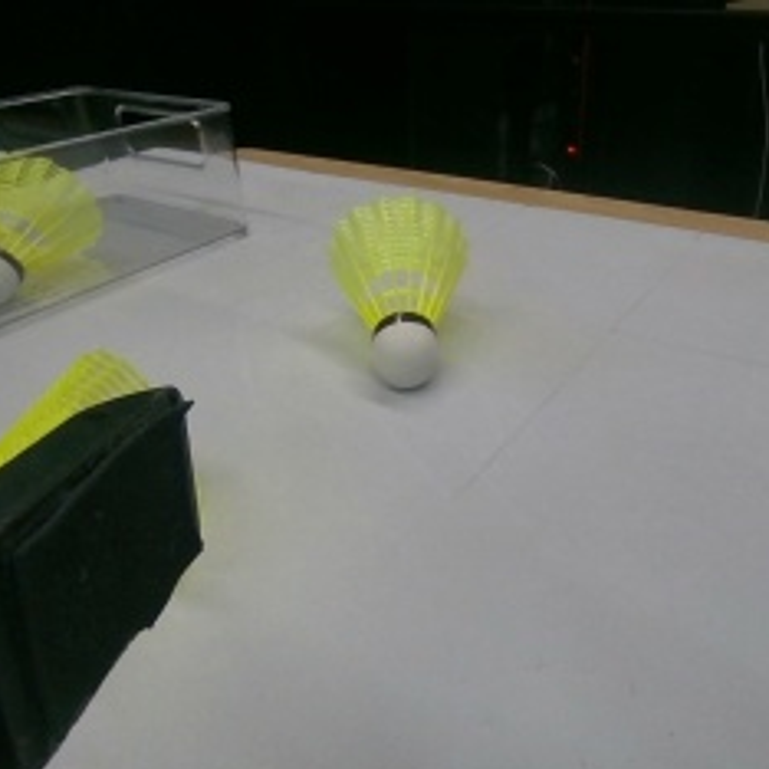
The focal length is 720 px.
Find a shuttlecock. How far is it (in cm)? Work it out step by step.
Location: (402, 238)
Edge pixels: (343, 292), (451, 292)
Apparent span = 451 - 343 = 108 px
Real span ≈ 4.7 cm
Distance from the camera = focal length · real span / apparent span = 720 · 4.7 / 108 = 31.3 cm
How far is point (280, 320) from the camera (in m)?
0.344
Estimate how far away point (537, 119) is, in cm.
169.2
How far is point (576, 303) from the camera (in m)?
0.352
